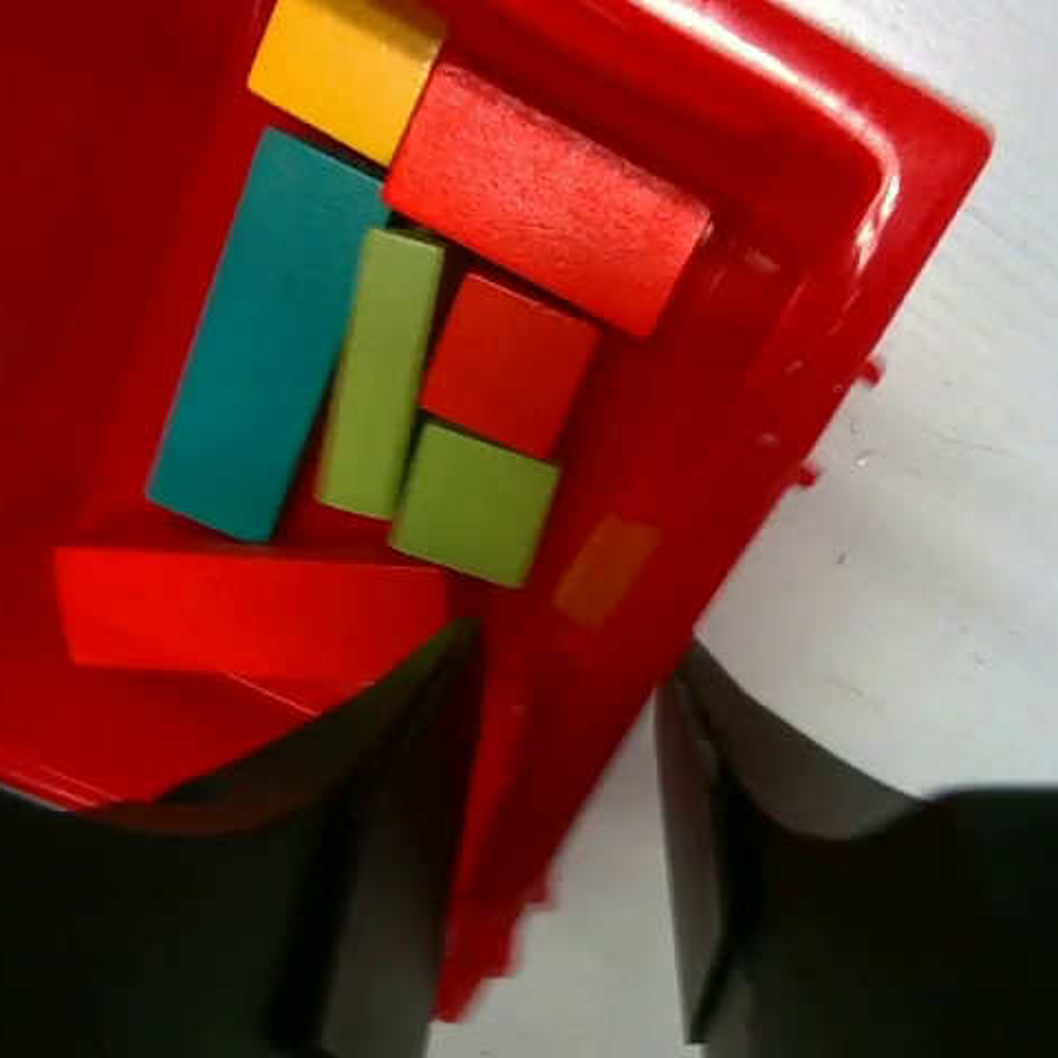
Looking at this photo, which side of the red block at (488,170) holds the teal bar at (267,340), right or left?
left
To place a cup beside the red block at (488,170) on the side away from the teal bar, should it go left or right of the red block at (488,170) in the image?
right
